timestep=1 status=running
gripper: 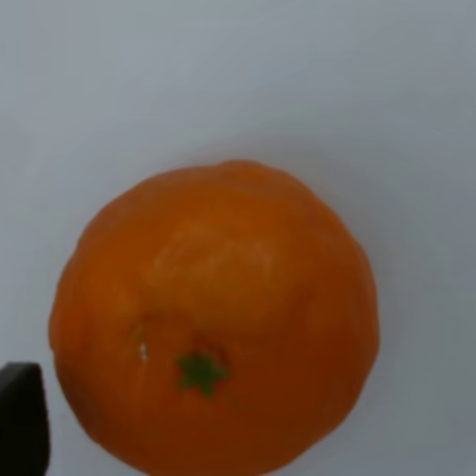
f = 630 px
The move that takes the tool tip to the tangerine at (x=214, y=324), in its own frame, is 1.1 cm to the left, 1.8 cm up and 0.5 cm back.
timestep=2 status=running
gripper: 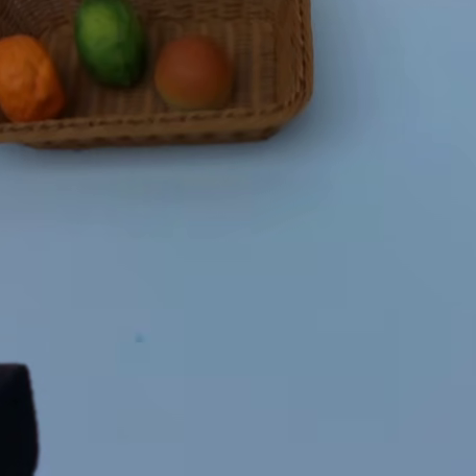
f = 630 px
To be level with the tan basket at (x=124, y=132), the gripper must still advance 38.7 cm.
